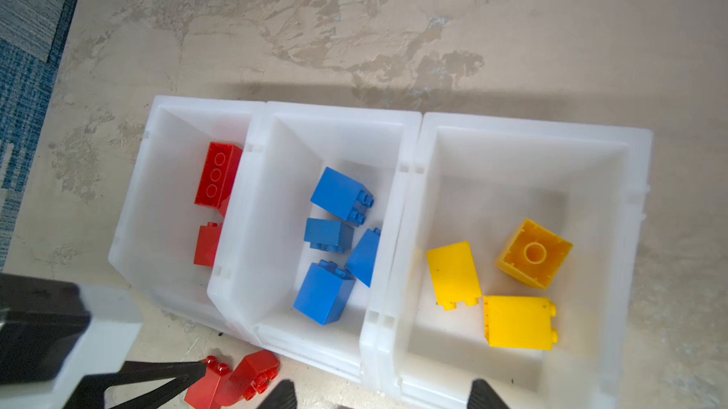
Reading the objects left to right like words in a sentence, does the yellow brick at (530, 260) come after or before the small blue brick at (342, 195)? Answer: after
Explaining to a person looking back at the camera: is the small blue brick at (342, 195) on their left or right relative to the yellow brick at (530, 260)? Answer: right
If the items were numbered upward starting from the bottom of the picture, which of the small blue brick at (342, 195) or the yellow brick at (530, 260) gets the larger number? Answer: the small blue brick
